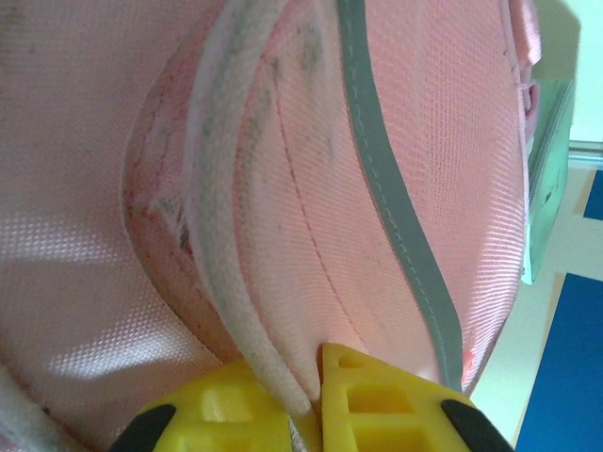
> Find the real distance, not the image one, between pixel (374,201) and pixel (526,438). (in m)
0.764 meters.
> I'd like the distance from the camera to pixel (215,393). (in m)
0.070 meters.
> In terms of distance to the camera, which is greater: pixel (374,201) or pixel (521,351)?
Pixel (521,351).
> How far from the camera would you say pixel (329,397) is in m?
0.065 meters.
> What's the range from the camera to pixel (455,212) in m?
0.139 meters.
